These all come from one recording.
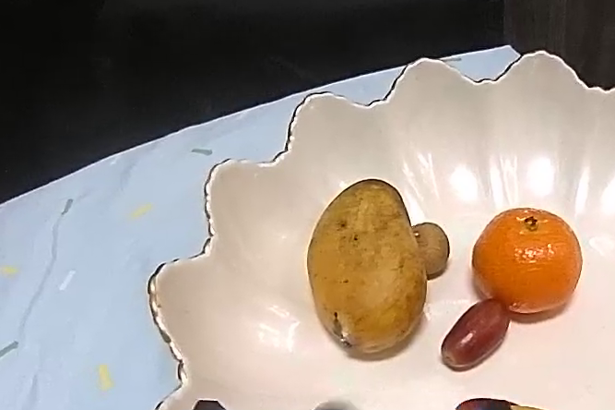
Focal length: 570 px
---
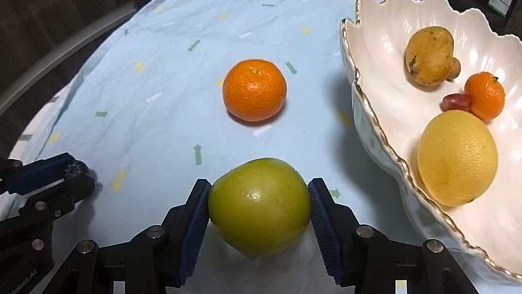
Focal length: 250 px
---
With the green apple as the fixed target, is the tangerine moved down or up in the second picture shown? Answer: down
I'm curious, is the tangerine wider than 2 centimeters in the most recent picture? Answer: yes
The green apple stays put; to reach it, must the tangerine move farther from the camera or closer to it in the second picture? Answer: closer
